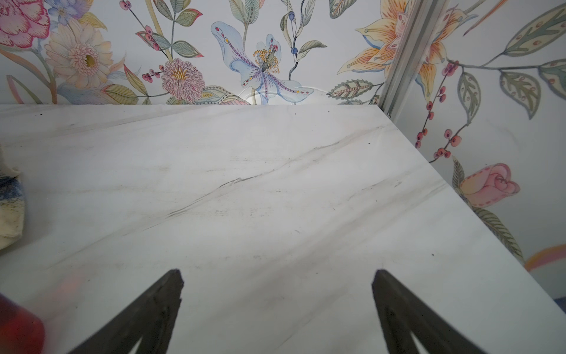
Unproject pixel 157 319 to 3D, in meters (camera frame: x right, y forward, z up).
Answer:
(-0.048, 0.081, -0.057)

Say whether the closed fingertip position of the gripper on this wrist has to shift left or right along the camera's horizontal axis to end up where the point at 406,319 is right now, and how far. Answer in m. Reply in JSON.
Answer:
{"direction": "right", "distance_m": 0.050}

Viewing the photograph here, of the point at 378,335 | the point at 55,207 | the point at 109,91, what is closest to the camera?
the point at 378,335

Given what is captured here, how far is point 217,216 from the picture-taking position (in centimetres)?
22.6

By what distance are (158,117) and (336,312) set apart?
15.98 inches

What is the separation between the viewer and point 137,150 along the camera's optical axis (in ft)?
1.015

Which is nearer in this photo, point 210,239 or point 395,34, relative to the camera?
point 210,239

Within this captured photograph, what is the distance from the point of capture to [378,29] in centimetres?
39.2

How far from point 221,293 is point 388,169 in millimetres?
263

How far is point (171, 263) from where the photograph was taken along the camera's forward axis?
0.188 metres

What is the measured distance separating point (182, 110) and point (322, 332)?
40.8 cm

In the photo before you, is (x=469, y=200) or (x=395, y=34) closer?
(x=469, y=200)

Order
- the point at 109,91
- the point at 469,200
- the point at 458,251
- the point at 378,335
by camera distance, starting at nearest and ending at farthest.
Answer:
the point at 378,335 < the point at 458,251 < the point at 469,200 < the point at 109,91

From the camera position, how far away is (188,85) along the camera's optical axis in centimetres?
44.5

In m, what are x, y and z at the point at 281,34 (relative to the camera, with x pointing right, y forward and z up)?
(0.010, 0.395, 0.251)

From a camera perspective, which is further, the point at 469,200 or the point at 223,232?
the point at 469,200

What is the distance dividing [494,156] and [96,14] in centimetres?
67.7

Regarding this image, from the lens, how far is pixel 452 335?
60 millimetres

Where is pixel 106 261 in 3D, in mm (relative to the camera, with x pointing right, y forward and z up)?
(-161, 188, -81)

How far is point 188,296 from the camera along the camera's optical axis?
0.553ft

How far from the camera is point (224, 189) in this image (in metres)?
0.254

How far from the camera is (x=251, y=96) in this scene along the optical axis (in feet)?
1.527

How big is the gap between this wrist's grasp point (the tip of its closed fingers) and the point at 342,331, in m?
0.102

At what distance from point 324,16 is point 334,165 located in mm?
280

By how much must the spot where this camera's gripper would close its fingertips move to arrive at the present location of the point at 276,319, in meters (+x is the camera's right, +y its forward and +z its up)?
(-0.001, 0.062, -0.061)

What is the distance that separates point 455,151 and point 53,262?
531 mm

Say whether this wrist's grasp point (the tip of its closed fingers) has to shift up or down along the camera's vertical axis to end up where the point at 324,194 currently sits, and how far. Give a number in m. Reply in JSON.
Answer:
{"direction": "up", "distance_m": 0.021}
